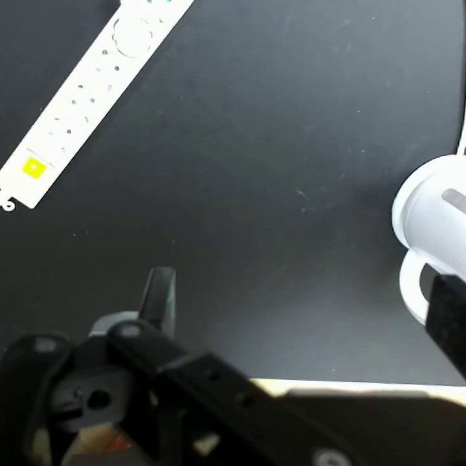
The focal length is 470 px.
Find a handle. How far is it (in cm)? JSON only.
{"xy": [415, 263], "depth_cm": 58.3}
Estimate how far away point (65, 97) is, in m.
0.488
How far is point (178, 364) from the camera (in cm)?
9.6
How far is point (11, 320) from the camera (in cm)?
61.1
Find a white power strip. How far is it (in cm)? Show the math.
Location: (144, 20)
Opposite edges: (70, 74), (111, 106)
Span in pixels = √((111 − 70)² + (106 − 74)²) = 52 px
Actual span ≈ 5.1 cm
Depth = focal length × actual span / span in pixels = 470 × 5.1 / 52 = 46.1 cm
